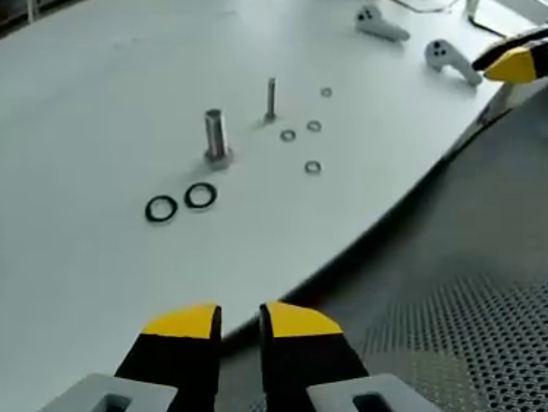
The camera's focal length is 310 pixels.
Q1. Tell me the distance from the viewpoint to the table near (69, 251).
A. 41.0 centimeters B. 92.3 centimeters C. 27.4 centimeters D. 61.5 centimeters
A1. C

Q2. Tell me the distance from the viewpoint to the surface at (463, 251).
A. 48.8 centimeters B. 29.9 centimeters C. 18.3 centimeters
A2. B

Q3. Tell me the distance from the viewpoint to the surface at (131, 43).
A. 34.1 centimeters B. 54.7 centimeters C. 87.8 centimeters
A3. B

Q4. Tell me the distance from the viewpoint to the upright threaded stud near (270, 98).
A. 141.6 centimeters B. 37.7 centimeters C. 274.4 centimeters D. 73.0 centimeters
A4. B

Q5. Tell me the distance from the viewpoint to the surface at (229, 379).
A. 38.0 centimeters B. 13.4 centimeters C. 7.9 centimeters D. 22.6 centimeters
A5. D

